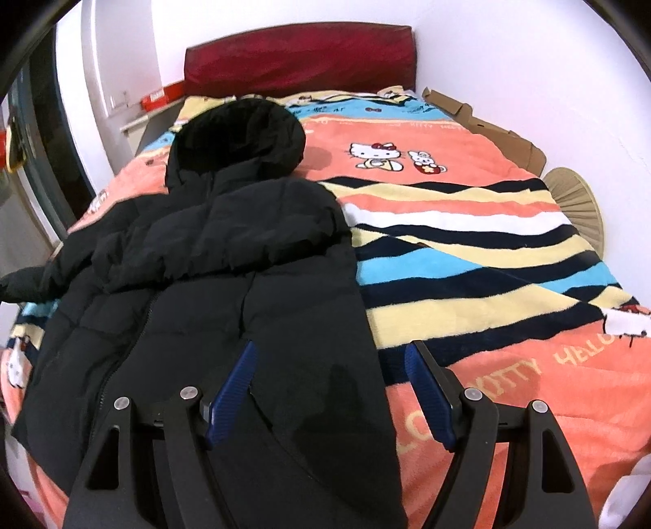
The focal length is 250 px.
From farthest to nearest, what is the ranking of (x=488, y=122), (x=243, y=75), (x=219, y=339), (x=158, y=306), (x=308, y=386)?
(x=243, y=75), (x=488, y=122), (x=158, y=306), (x=219, y=339), (x=308, y=386)

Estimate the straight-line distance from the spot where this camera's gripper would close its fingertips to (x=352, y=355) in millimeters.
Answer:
66

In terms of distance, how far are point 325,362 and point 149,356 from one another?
0.537ft

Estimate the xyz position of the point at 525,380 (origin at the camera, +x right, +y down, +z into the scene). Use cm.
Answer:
(19.5, 10.3, 17.9)

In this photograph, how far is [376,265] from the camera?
0.307 m

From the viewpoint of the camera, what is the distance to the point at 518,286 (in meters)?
0.247

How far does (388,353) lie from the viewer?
221 mm

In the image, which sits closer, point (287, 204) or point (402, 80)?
point (287, 204)

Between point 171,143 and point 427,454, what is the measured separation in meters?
1.342

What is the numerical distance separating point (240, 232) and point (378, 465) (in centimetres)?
27.6

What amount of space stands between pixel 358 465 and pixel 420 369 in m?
0.088

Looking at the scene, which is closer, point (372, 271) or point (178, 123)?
point (372, 271)

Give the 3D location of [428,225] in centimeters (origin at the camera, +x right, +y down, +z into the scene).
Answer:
(16.1, -8.6, 38.4)

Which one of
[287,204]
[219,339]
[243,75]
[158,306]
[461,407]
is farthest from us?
[243,75]

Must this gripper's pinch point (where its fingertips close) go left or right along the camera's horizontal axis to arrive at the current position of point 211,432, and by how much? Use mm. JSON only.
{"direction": "left", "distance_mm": 37}

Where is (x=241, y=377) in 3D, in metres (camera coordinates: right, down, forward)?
(-0.035, 0.039, 0.089)

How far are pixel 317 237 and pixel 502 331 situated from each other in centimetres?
24.9

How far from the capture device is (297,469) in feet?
0.378

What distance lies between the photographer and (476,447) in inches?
1.85

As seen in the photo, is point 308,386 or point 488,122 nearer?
point 308,386

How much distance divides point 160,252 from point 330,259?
21.5cm

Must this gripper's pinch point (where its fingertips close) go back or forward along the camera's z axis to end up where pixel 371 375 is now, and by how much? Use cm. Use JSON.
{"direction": "forward", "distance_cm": 4.6}

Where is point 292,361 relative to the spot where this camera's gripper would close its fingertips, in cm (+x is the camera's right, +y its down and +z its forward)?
(-3.0, 2.8, 5.4)

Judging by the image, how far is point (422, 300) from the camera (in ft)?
0.857

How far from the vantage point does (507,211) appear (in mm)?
395

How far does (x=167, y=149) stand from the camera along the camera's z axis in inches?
32.07

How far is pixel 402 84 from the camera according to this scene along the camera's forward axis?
1.167 metres
